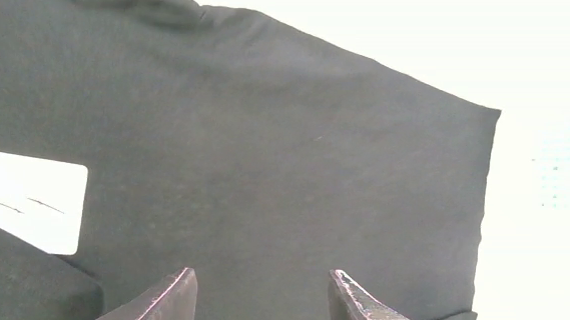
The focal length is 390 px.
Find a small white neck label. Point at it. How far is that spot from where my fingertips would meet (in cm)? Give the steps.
Where the fingertips would meet: at (260, 277), depth ≈ 14.8 cm
Small white neck label: at (31, 197), depth ≈ 20.2 cm
Ahead = object depth - fingertip depth = 20.2 - 14.8 = 5.4 cm
Right of the fingertips ≈ -12.3 cm
Down from the fingertips ≈ -3.3 cm
Distance = √(ahead² + right² + down²) = √(5.4² + (-12.3)² + (-3.3)²) = 13.8 cm
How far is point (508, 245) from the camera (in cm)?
51.2
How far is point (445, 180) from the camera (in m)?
0.42
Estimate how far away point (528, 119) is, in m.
0.49
